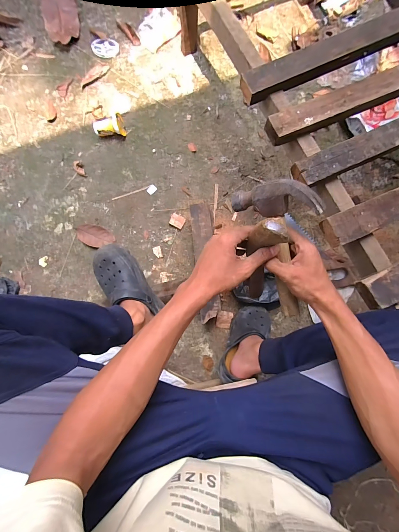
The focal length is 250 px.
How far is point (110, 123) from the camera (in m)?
0.837
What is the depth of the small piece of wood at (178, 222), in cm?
85.2
